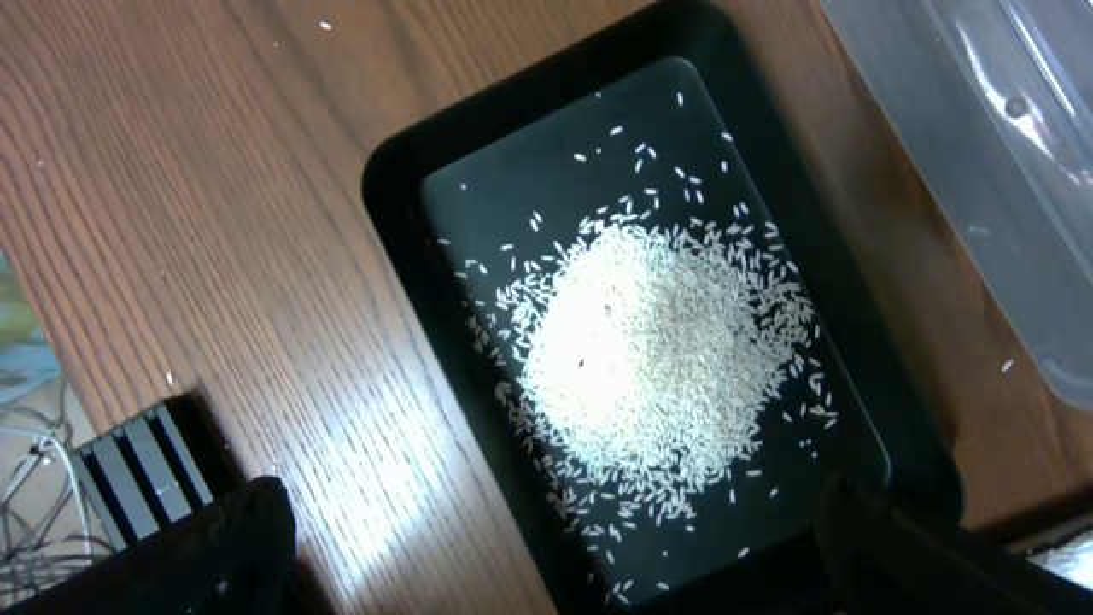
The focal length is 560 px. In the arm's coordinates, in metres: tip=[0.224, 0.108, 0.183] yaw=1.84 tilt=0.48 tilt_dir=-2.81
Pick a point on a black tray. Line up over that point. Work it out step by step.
Black tray: pixel (475, 169)
Going straight down, the gripper lands at: (561, 382)
Error right in the image ≈ -0.046 m
Error up in the image ≈ 0.109 m
Image right, in the arm's axes = (cos(yaw), sin(yaw)) = (cos(1.84), sin(1.84)) = (-0.266, 0.964)
Image up, in the arm's axes = (-sin(yaw), cos(yaw)) = (-0.964, -0.266)
Move = error right · image right + error up · image up = -0.046 · (-0.266, 0.964) + 0.109 · (-0.964, -0.266) = (-0.093, -0.073) m
New position = tip + move = (0.224, 0.108) + (-0.093, -0.073) = (0.131, 0.035) m
Length of the move = √((-0.093)² + (-0.073)²) = 0.118 m
Lined up before moving (within 0.02 m)? 0.118 ≥ 0.02, so no
